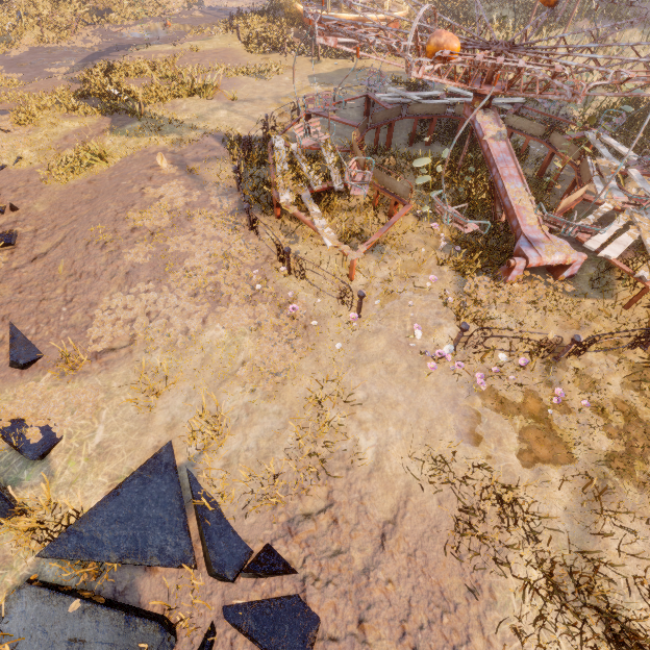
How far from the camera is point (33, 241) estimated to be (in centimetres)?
876

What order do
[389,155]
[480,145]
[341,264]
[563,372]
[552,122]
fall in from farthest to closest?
1. [552,122]
2. [389,155]
3. [480,145]
4. [341,264]
5. [563,372]

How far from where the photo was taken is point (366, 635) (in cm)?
419

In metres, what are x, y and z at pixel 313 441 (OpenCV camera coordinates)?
(-0.19, 1.86, 5.35)

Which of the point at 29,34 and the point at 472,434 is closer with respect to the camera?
the point at 472,434

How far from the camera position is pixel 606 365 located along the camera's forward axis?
21.2 ft

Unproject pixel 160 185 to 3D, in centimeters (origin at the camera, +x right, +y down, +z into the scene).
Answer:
(-493, -418, 1001)

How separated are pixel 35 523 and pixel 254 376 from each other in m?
3.59

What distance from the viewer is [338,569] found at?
180 inches

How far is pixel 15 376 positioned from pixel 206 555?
199 inches

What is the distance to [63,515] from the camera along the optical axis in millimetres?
4723

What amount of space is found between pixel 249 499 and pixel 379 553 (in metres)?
1.98

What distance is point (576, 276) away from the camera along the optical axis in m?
8.07

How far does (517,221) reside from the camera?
8.05 metres

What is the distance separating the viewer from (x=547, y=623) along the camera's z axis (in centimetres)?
427

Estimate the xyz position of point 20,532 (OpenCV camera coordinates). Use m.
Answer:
(-4.35, 2.96, 4.75)

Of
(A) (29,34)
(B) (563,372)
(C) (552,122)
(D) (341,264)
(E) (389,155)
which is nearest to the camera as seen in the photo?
(B) (563,372)

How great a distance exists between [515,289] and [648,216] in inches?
176

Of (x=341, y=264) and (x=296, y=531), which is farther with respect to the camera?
(x=341, y=264)

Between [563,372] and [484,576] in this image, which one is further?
[563,372]

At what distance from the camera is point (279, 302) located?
7.22 meters

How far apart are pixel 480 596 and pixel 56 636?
5304 mm

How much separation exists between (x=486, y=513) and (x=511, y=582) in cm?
84
